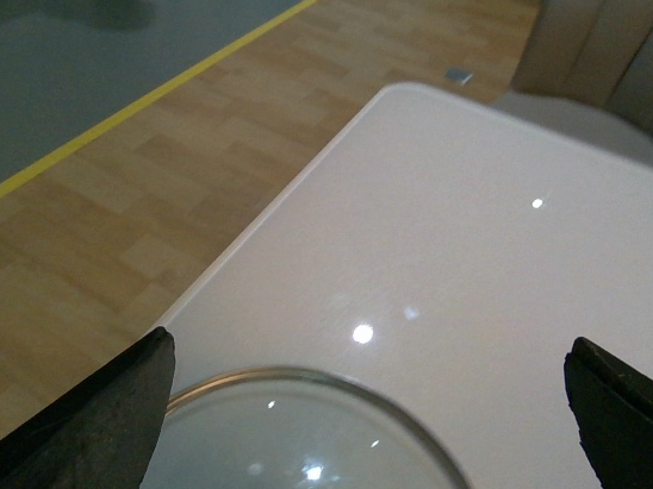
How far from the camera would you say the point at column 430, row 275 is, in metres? 0.398
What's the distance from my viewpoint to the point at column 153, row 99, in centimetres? 180.5
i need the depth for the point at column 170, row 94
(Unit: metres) 1.842
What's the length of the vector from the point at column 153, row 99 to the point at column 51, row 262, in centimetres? 82.7
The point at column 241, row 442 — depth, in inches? 11.2
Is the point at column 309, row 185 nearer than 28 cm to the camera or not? No
